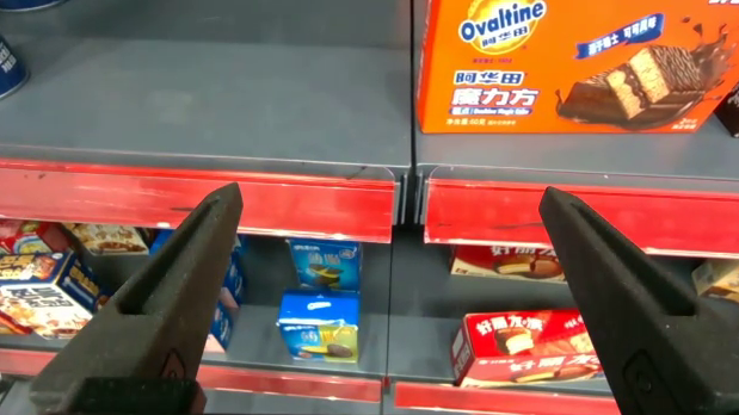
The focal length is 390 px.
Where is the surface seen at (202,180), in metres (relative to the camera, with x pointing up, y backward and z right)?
(0.016, -0.234, -0.101)

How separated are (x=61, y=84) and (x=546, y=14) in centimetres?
33.6

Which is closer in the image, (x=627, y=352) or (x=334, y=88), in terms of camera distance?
(x=627, y=352)

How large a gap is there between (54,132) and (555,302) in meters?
0.654

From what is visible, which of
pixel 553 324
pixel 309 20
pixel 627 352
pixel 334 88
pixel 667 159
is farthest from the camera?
pixel 553 324

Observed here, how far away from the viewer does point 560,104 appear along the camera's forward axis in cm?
23.0

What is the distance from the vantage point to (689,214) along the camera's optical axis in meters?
0.222

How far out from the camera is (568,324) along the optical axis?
0.481m

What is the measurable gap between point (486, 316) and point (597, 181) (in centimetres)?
30.7

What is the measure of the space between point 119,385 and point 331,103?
236mm

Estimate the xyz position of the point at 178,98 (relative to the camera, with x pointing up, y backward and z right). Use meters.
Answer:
(0.079, -0.279, -0.138)

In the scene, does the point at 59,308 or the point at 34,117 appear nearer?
the point at 34,117

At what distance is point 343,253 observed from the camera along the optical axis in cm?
55.3

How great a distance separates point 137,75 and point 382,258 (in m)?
0.464

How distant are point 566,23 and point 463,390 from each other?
49.7 centimetres

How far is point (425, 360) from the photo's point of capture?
56.6 cm

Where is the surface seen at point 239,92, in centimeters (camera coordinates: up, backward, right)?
(8.4, -28.2, -9.5)

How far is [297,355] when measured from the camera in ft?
1.788

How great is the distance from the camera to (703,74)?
0.701ft

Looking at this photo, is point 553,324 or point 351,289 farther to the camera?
point 351,289

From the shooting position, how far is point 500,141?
243 millimetres

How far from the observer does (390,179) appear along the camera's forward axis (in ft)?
0.760

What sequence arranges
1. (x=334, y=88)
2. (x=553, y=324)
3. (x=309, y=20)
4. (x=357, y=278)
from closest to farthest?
(x=334, y=88) < (x=309, y=20) < (x=553, y=324) < (x=357, y=278)
